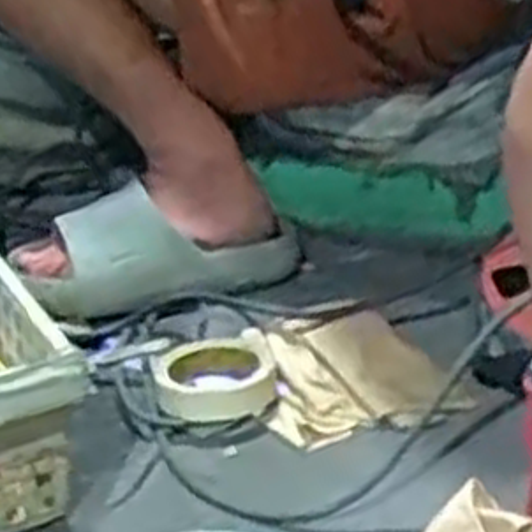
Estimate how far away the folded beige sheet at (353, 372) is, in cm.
104.5
